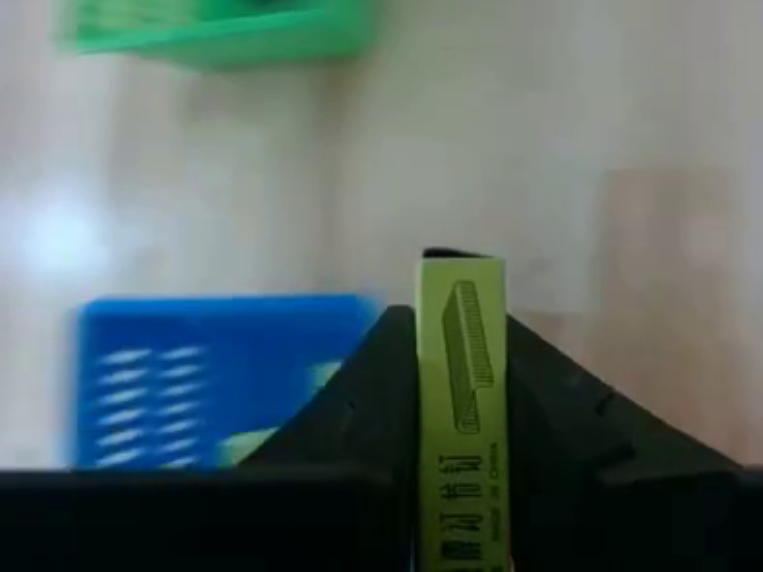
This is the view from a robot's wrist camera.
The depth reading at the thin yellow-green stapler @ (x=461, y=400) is 8.1 cm.
